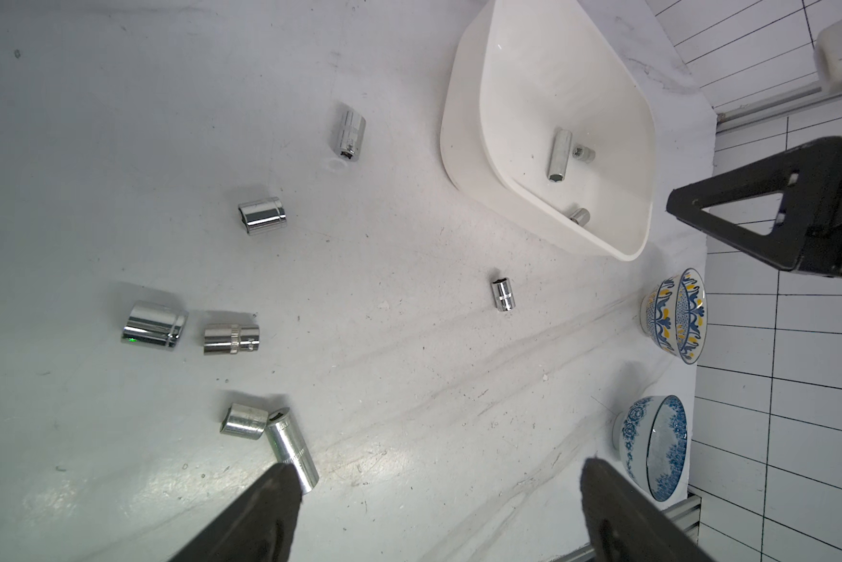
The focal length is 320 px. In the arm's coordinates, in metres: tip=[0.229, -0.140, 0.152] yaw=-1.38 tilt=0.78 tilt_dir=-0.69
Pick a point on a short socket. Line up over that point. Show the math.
Short socket: at (246, 419)
Going straight down, the gripper lands at: (294, 371)
Gap right in the image ≈ -0.028 m
Gap up in the image ≈ -0.019 m
Image right, in the arm's axes = (cos(yaw), sin(yaw)) = (cos(-1.38), sin(-1.38)) = (0.190, -0.982)
Image up, in the arm's axes = (-sin(yaw), cos(yaw)) = (0.982, 0.190)
Move = gap right × image right + gap up × image up = -0.028 × (0.190, -0.982) + (-0.019) × (0.982, 0.190) = (-0.024, 0.024) m
Target = tip + move = (0.229, -0.140) + (-0.024, 0.024) = (0.205, -0.116) m
Distance to move = √((-0.024)² + 0.024²) = 0.034 m
Lined up already (within 0.02 m)? 0.034 ≥ 0.02, so no
